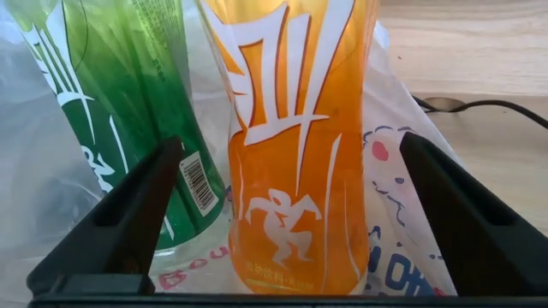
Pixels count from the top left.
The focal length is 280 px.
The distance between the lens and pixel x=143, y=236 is 9 cm.
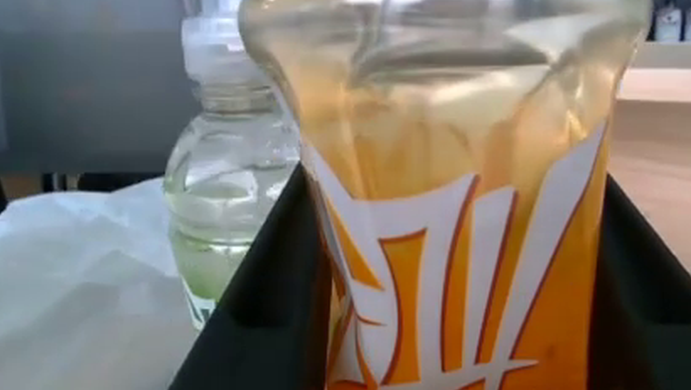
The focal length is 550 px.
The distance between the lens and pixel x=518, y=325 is 8 cm.
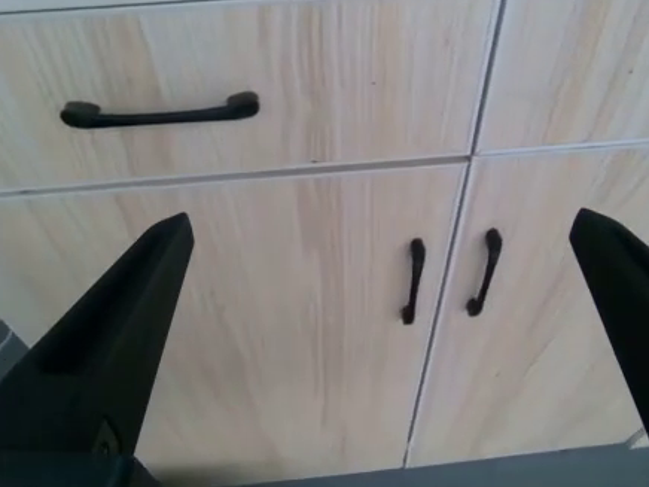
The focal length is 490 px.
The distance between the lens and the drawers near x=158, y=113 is 35 cm.
